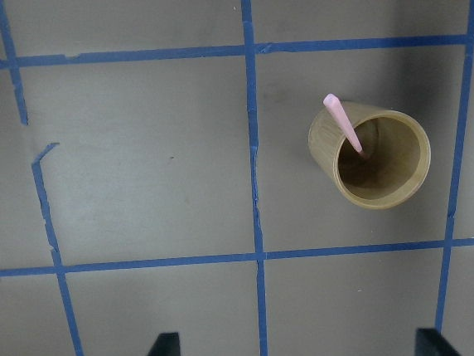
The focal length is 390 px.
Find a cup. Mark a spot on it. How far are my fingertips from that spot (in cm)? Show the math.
Where the fingertips would meet: at (295, 338), depth ≈ 16.0 cm
Cup: at (379, 180), depth ≈ 37.0 cm
Ahead = object depth - fingertip depth = 37.0 - 16.0 = 21.0 cm
Right of the fingertips ≈ 9.7 cm
Down from the fingertips ≈ -7.6 cm
Total distance = √(ahead² + right² + down²) = √(21.0² + 9.7² + (-7.6)²) = 24.3 cm
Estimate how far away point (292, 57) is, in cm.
40.5
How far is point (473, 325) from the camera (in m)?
0.525
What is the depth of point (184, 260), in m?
0.473
